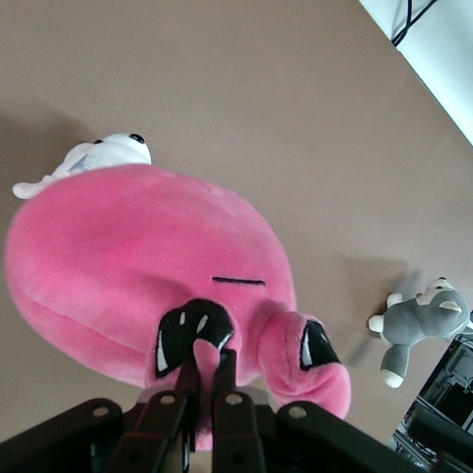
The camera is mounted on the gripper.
<question>Do you know how wide the pink toy is? In centimeters, please.</question>
<answer>15.3 cm</answer>
